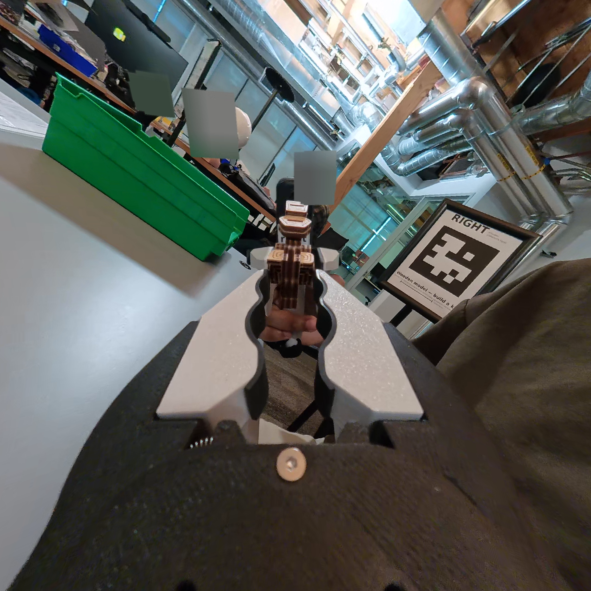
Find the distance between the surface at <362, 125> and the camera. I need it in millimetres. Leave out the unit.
4015
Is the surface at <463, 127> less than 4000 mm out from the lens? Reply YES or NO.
YES.
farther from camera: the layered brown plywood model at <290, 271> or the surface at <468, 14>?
surface at <468, 14>
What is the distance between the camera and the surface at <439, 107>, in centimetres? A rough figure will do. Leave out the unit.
225
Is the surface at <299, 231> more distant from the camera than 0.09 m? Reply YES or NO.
YES.
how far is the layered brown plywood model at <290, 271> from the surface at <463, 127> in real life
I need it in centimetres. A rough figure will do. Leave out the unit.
299
